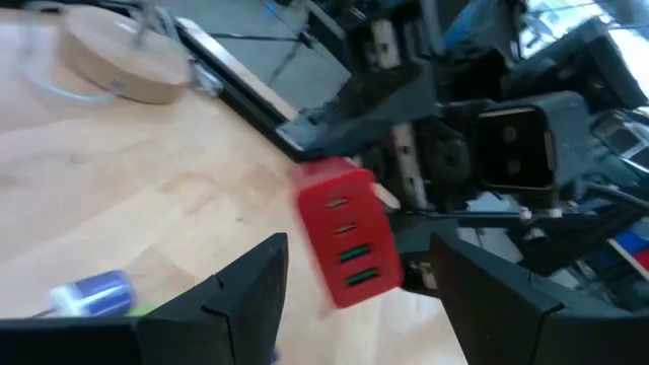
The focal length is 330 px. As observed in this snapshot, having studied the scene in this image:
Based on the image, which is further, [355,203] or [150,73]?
[150,73]

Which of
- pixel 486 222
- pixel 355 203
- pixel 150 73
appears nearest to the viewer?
pixel 355 203

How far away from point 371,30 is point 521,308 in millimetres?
173

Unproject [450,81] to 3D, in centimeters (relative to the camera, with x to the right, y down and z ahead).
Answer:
(10.3, -8.7, 27.2)

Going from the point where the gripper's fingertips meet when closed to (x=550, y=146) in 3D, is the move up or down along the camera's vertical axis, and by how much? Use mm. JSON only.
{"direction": "up", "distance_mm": 38}

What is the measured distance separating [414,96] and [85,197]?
26.0 cm

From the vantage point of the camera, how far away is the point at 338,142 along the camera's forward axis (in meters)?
0.15

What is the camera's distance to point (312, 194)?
0.356 ft

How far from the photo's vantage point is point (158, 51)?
420 mm

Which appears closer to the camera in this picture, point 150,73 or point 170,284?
point 170,284

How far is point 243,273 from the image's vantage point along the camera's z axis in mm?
76

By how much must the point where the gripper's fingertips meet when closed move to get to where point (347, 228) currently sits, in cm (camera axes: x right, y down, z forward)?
(-0.3, -0.4, 0.3)

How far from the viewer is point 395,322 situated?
1.317ft

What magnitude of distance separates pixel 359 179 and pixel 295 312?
24.2cm

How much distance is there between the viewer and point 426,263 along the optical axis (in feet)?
0.67

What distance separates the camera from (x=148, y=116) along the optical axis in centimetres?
37.4

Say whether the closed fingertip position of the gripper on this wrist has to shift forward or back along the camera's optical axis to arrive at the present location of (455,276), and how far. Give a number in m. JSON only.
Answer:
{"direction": "back", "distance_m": 0.021}

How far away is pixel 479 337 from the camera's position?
0.08 m

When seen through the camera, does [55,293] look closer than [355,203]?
No

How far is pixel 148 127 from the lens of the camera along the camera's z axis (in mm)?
362

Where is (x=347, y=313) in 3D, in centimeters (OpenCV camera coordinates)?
(2.2, 14.0, 35.9)

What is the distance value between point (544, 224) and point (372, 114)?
17.02 inches

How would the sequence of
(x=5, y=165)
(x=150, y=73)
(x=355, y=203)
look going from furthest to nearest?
(x=150, y=73) → (x=5, y=165) → (x=355, y=203)

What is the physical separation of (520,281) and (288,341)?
0.26 metres

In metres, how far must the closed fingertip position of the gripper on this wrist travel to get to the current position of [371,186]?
0.02

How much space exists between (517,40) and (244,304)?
35.9 centimetres

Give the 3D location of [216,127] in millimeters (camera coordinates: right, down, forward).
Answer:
(-151, -80, 446)
